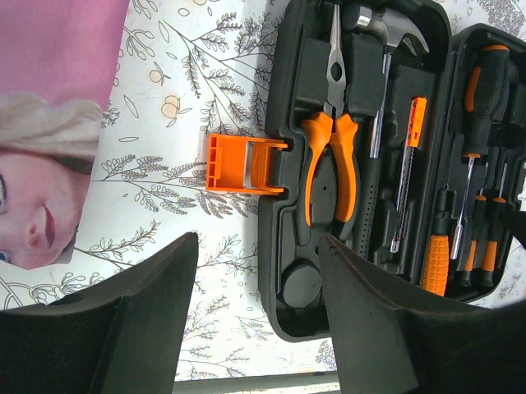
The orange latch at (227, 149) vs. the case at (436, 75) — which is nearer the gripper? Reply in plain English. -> Closer one's the orange latch.
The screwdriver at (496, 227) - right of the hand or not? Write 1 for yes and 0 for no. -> 1
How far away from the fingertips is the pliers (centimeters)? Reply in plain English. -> About 10.9 cm from the pliers.
